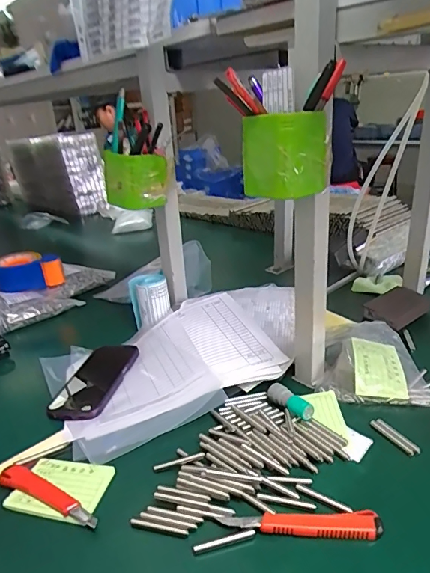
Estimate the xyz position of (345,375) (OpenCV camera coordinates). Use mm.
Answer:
(179, 121, 585)

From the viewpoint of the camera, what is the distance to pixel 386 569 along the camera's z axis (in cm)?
36.9

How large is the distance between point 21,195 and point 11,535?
202.2 centimetres

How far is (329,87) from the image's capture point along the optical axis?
0.42 meters

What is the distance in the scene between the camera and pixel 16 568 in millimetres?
400

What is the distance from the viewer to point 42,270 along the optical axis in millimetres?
930

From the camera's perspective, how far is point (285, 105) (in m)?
0.47

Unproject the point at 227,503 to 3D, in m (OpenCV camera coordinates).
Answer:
(0.013, 0.221, 0.434)

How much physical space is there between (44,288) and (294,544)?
2.521ft

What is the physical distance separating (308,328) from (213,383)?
14.8cm

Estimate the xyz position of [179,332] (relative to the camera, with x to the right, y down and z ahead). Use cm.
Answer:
(-5.9, 7.7, 71.2)

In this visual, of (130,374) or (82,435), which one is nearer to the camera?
(82,435)

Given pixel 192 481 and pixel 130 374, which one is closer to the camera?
pixel 192 481

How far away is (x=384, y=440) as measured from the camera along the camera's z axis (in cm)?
50.3

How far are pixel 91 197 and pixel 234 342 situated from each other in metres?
1.34

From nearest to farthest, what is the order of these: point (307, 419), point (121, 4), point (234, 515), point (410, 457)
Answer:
point (234, 515) → point (410, 457) → point (307, 419) → point (121, 4)

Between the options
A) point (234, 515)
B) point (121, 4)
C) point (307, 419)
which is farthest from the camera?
point (121, 4)

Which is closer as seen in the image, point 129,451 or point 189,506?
point 189,506

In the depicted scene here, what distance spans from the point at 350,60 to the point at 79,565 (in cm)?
58.8

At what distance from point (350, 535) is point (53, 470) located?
1.074ft

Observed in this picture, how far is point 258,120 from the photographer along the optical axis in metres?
0.43

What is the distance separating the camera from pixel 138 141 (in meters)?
0.63

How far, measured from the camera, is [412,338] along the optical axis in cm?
70.5
